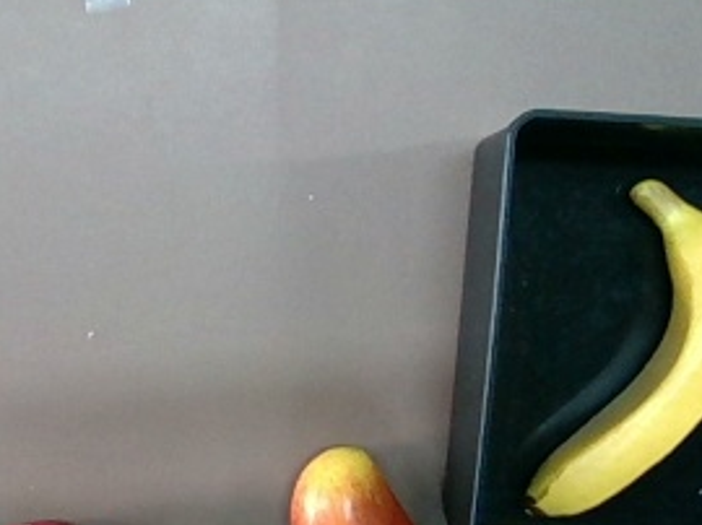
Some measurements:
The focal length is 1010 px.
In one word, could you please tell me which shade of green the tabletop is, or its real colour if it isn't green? Grey
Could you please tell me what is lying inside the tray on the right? A banana
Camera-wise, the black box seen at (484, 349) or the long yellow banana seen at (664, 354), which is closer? The black box
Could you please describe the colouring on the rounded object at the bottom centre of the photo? It is yellow at the top and blends into a mottled red further down.
